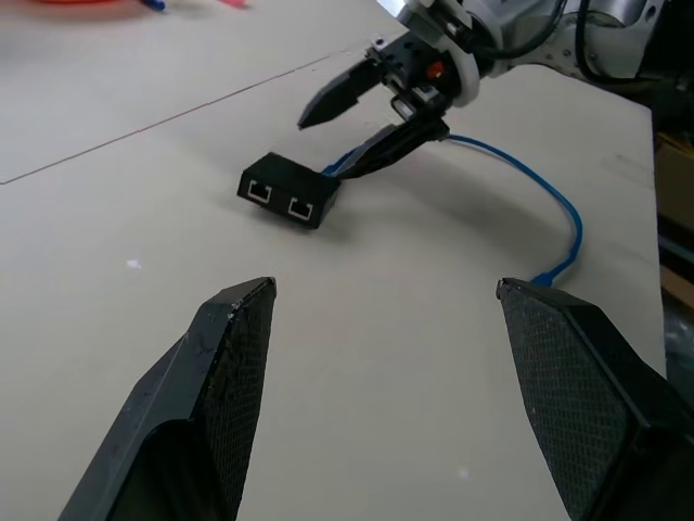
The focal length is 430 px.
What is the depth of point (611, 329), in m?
0.071
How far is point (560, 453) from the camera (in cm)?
7.4
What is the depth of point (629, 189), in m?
0.445
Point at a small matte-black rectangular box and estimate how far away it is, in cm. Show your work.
Pixel: (287, 189)
Endpoints: (246, 169), (330, 207)
Apparent span = √((330 - 246)² + (207 - 169)²) = 92 px
Physical span ≈ 5.8 cm
Depth = focal length · physical span / apparent span = 430 · 5.8 / 92 = 27.1 cm
